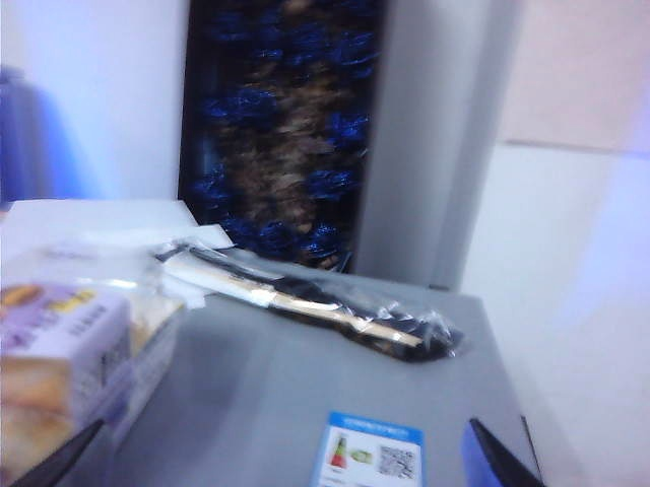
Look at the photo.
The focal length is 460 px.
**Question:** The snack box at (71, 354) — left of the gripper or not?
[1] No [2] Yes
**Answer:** 2

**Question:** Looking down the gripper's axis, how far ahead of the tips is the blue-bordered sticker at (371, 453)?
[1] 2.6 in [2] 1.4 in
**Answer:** 1

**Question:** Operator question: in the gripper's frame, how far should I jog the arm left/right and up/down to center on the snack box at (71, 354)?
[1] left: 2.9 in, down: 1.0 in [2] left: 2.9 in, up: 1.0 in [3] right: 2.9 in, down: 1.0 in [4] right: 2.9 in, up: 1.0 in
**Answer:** 1

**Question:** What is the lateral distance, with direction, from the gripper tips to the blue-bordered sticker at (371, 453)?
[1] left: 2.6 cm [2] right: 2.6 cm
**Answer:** 2

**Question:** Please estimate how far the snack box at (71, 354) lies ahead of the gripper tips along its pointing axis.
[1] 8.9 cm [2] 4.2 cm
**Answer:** 2

